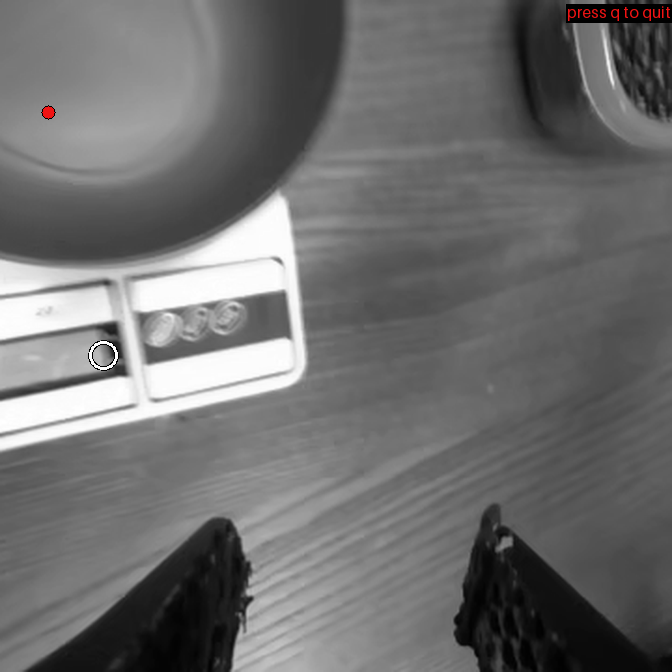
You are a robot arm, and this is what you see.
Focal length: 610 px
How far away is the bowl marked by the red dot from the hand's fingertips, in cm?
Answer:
20.6
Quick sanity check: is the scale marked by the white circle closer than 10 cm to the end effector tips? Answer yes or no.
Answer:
no
